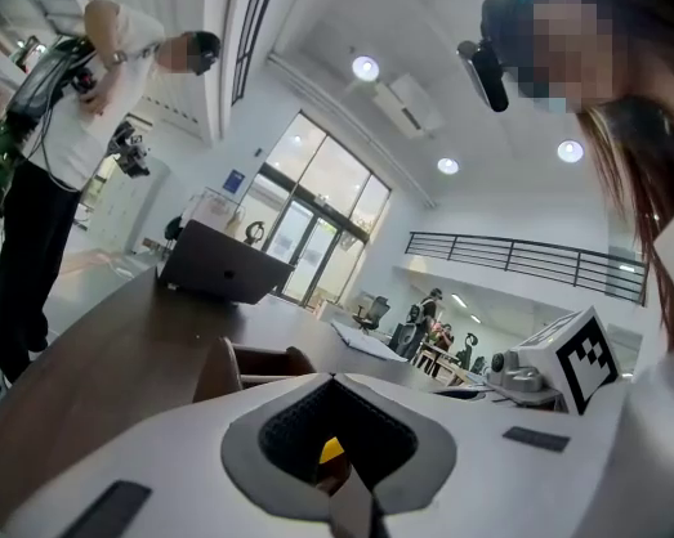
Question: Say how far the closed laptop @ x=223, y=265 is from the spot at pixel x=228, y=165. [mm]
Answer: 3887 millimeters

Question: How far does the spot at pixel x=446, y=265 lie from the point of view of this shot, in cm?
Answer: 464.3 centimeters

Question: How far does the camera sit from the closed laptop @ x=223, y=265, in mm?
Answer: 424 millimeters

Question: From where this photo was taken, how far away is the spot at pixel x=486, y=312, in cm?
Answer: 476.6 centimeters

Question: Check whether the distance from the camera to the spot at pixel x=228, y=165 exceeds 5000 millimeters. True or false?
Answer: false

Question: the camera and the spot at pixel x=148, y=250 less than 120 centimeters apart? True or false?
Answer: false

